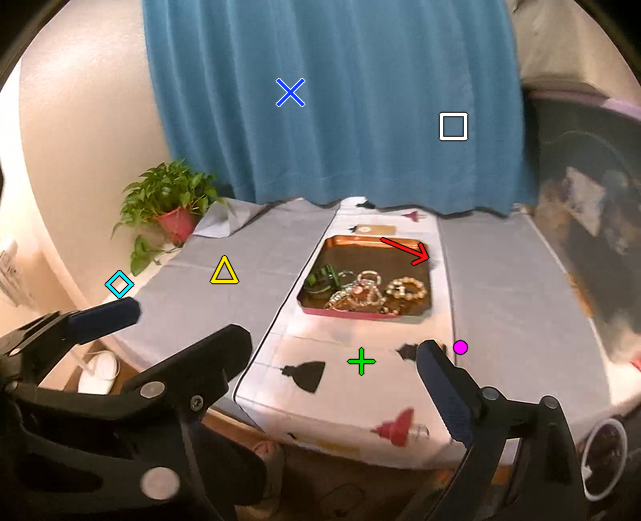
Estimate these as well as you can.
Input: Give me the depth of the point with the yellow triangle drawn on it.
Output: 24.7 in
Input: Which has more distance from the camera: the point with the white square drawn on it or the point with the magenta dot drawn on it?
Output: the point with the white square drawn on it
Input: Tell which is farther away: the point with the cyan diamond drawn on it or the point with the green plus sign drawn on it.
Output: the point with the cyan diamond drawn on it
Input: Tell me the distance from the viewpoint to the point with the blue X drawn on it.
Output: 24.3 in
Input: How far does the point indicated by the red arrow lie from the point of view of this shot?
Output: 21.0 in
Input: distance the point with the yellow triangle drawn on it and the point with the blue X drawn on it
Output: 22.6 in
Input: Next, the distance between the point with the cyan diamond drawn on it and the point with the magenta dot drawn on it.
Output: 40.3 in
